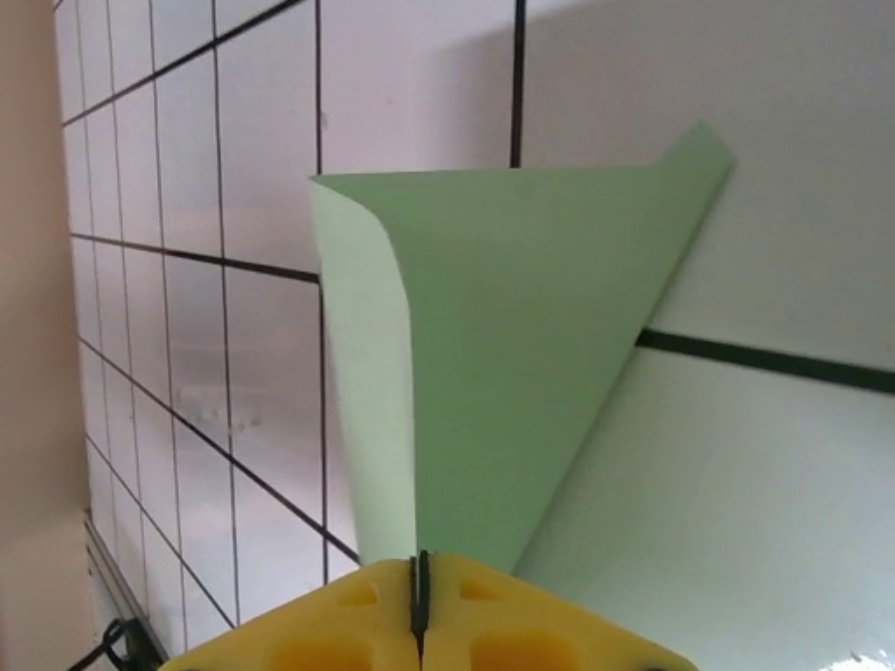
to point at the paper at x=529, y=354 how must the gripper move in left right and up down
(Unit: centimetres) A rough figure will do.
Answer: right: 2 cm, up: 2 cm
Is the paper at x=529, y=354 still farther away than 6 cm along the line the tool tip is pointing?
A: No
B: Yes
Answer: A
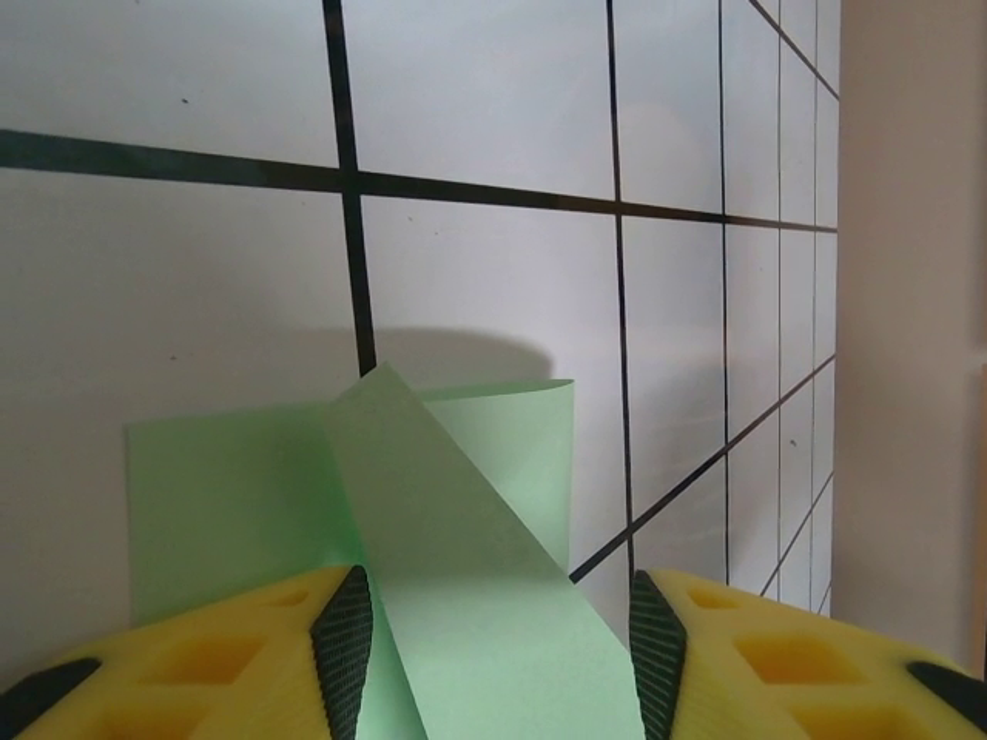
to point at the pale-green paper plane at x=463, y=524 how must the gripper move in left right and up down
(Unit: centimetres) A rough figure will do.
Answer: left: 1 cm, up: 1 cm
